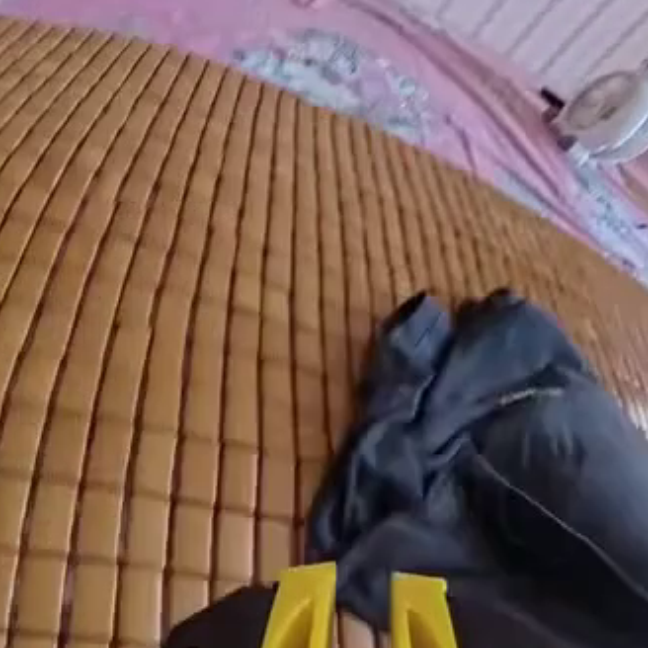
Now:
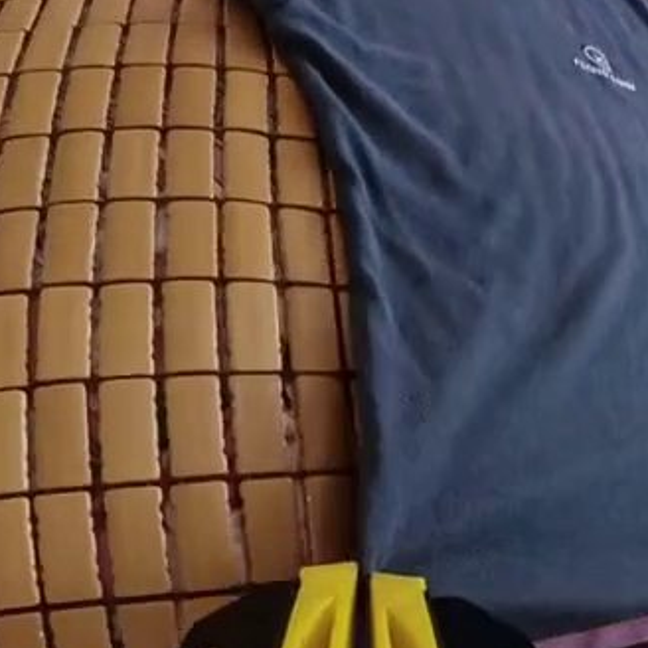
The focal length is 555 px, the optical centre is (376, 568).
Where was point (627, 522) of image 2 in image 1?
out of view
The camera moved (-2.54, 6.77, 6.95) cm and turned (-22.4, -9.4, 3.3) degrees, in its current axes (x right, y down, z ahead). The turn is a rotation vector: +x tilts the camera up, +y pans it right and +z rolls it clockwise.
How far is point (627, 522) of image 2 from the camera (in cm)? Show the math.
Match in image 1: out of view, so can't triangulate
Depth by eye ≈ 32.0 cm
